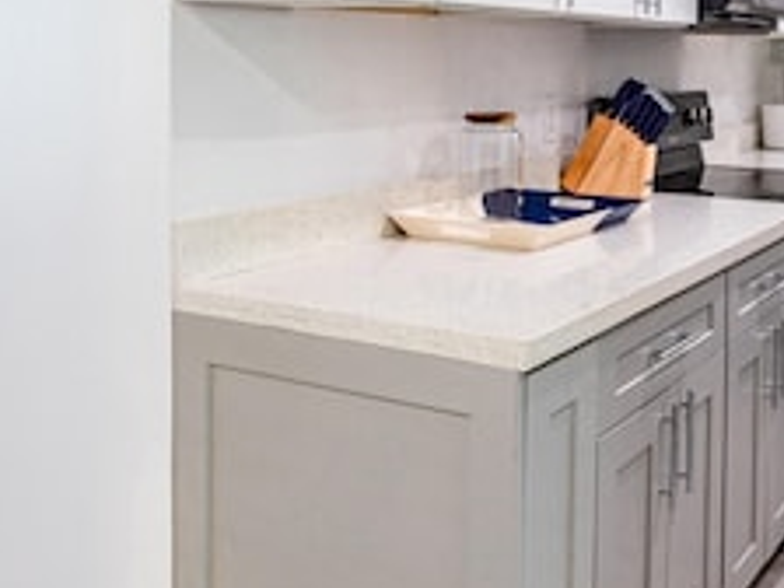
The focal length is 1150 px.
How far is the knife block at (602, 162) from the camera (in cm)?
291.2
